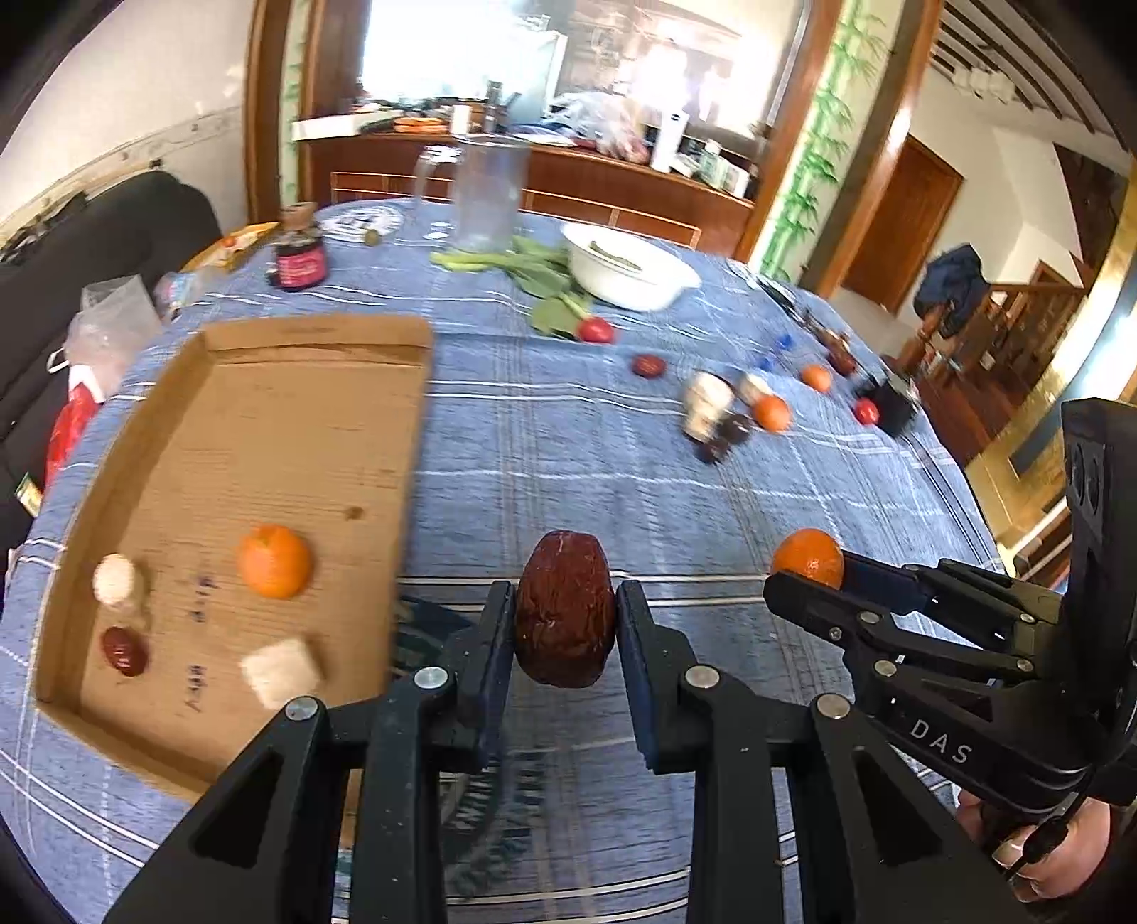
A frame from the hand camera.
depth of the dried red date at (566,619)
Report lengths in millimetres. approximately 101 millimetres
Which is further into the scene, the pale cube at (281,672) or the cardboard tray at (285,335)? the cardboard tray
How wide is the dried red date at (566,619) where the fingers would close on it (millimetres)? approximately 26 millimetres
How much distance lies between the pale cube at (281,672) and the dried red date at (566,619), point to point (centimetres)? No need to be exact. approximately 13 centimetres
